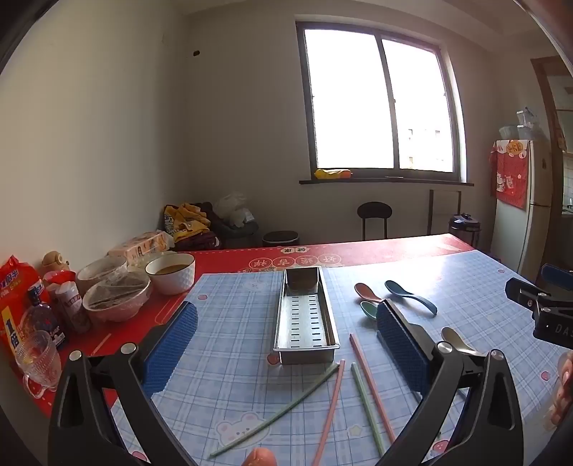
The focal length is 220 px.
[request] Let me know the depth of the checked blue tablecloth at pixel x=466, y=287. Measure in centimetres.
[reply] 41.3 centimetres
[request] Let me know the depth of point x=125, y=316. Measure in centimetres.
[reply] 38.1 centimetres
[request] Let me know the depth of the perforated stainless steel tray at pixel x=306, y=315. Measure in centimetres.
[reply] 42.0 centimetres
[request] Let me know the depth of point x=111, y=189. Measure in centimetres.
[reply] 67.1 centimetres
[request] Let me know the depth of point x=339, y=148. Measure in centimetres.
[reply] 150.4 centimetres
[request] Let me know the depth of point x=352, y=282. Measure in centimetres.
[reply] 52.9 centimetres
